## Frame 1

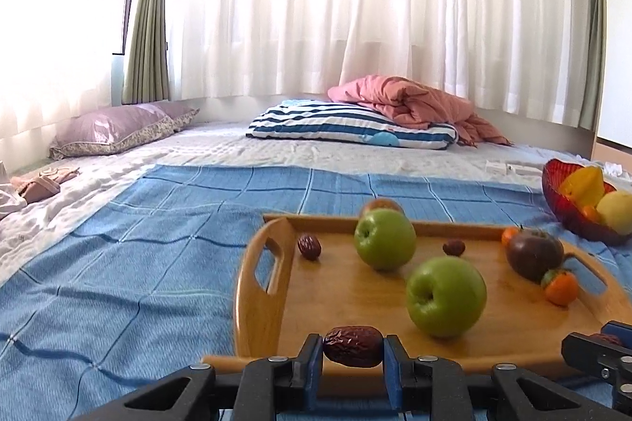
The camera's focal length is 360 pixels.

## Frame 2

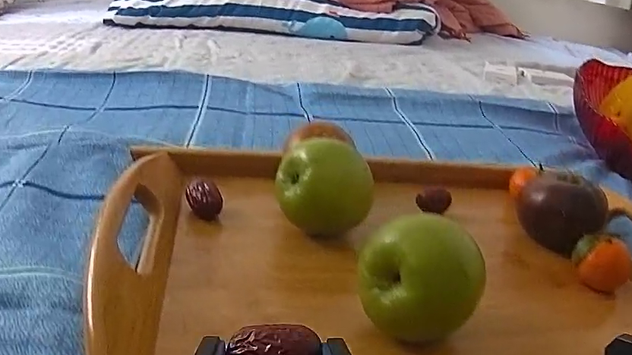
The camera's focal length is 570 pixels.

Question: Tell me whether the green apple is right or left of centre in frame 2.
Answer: right

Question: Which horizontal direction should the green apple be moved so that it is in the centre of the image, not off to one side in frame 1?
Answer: left

